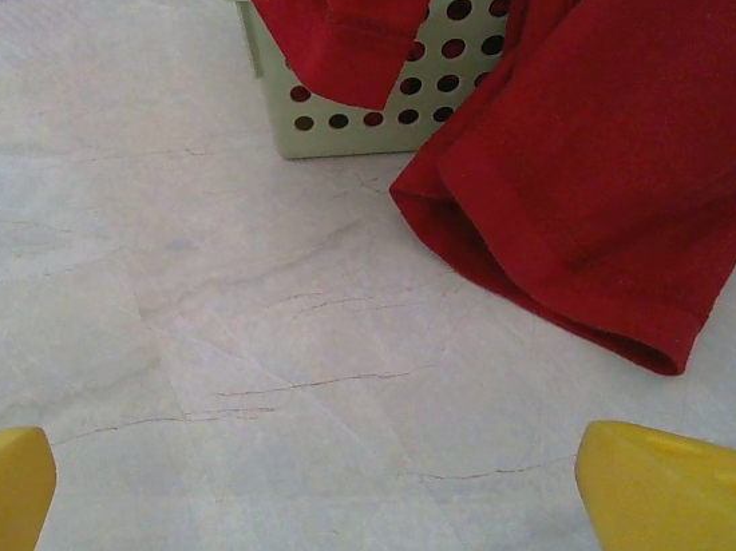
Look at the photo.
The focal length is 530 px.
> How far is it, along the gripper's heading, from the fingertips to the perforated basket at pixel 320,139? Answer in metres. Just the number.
0.164
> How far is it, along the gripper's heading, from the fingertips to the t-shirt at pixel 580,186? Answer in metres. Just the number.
0.090
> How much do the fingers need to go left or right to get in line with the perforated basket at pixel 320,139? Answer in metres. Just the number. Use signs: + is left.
-0.004
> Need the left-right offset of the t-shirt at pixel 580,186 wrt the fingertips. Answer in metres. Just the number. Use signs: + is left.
-0.085
